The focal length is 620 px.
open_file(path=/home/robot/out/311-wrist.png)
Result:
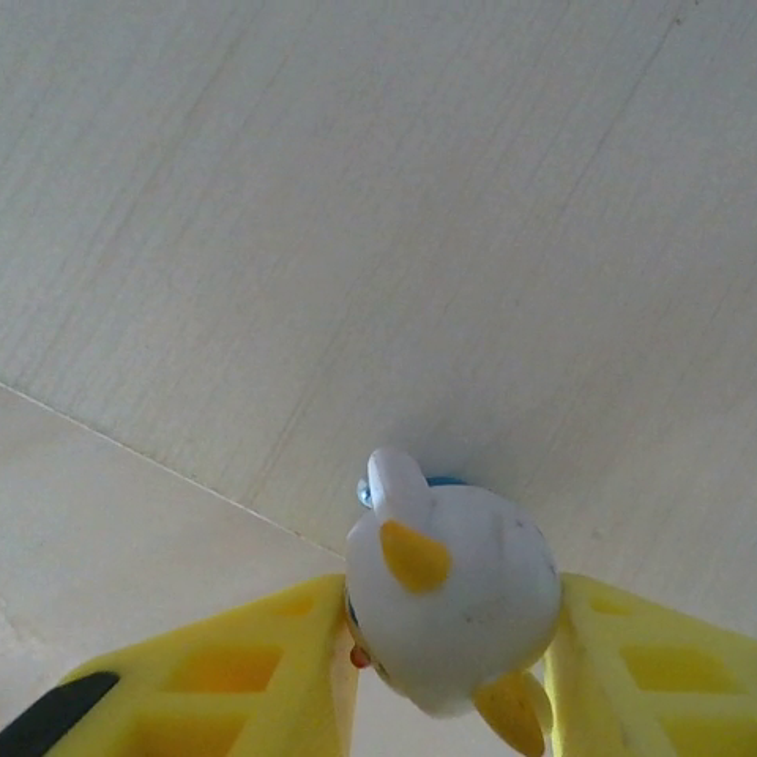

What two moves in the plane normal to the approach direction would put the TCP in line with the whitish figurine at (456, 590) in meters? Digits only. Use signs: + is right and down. (+0.000, -0.016)
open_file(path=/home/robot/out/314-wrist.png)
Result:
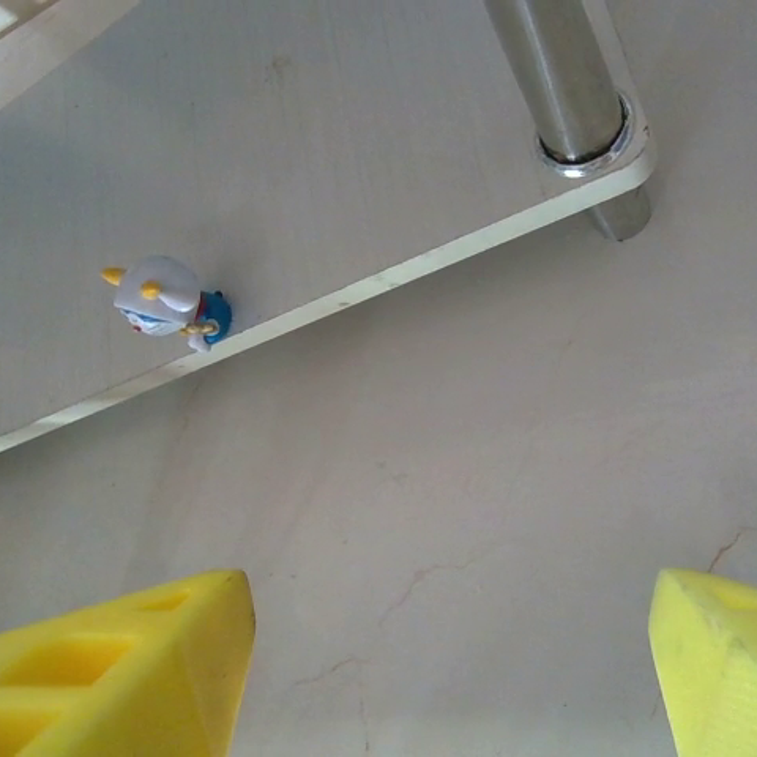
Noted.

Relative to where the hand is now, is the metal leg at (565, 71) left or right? right
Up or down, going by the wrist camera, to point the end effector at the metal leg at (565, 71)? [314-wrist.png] up
